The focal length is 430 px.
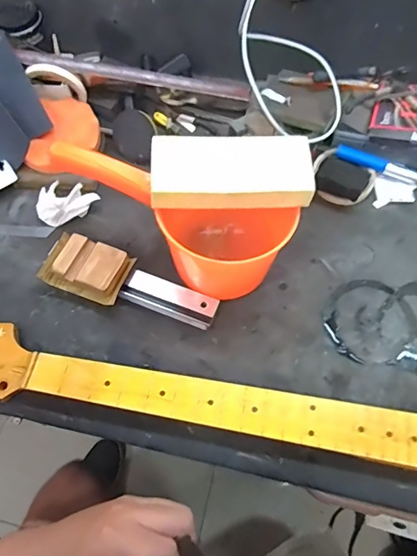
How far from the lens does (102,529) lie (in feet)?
1.098

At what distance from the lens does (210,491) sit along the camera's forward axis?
1115 millimetres

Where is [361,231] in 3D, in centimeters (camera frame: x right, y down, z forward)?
(21.6, -6.5, 60.1)

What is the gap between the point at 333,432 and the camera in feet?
1.497

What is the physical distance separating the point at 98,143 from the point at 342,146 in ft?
1.182

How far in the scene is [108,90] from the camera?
2.270 feet

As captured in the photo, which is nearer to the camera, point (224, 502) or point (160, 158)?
point (160, 158)

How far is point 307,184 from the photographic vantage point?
440 mm

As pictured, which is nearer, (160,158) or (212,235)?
(160,158)

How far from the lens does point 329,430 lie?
457 millimetres

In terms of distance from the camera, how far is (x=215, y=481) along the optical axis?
3.676 ft

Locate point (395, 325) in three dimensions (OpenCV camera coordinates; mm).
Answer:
(237, 60, 540)

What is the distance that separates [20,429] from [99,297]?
0.875 meters

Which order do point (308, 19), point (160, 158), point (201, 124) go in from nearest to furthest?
point (160, 158)
point (308, 19)
point (201, 124)

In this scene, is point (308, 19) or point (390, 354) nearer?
point (390, 354)

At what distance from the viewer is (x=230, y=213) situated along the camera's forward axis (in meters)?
0.542

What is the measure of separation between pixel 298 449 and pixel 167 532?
178 mm

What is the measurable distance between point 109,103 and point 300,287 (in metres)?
0.412

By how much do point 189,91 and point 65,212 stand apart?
269 mm

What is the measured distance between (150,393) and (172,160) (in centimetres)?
25.4

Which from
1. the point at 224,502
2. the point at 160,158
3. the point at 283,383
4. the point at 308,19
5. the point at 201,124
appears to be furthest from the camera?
the point at 224,502

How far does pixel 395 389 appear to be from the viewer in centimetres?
50.1

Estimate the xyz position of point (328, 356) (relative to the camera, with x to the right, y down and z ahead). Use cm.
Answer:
(14.6, 9.5, 51.8)
